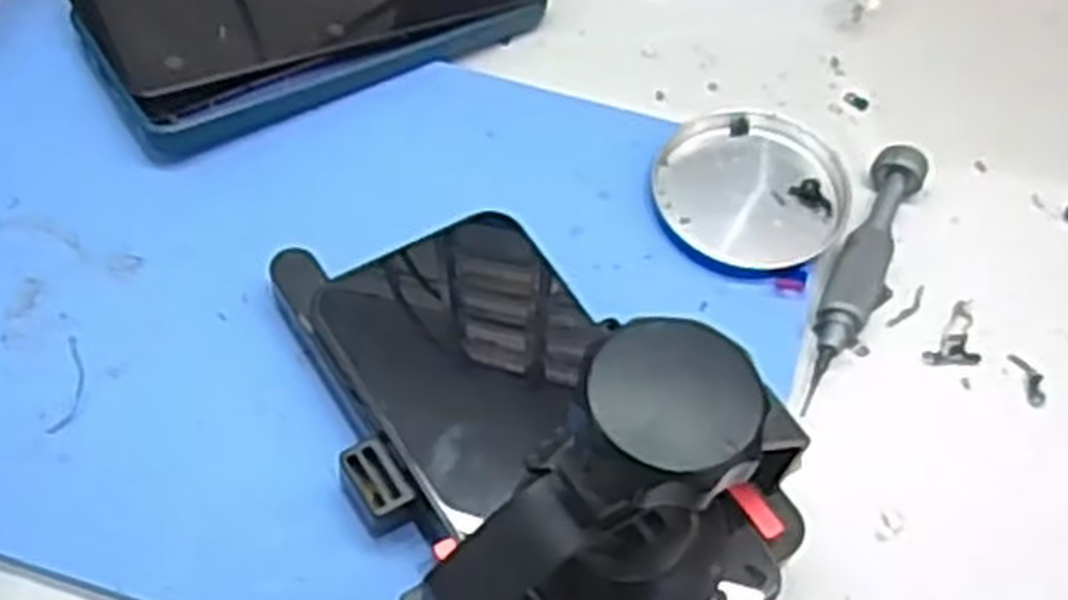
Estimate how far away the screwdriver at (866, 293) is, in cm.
37.4
